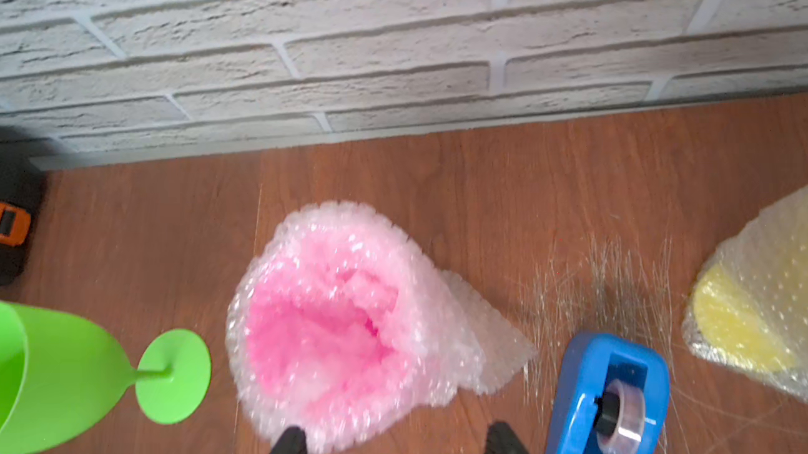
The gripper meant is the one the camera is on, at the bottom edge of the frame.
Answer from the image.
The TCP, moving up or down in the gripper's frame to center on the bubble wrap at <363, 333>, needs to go 53 millimetres down.
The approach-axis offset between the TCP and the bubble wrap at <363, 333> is 96 millimetres.
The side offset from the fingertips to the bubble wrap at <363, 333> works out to 19 millimetres left.
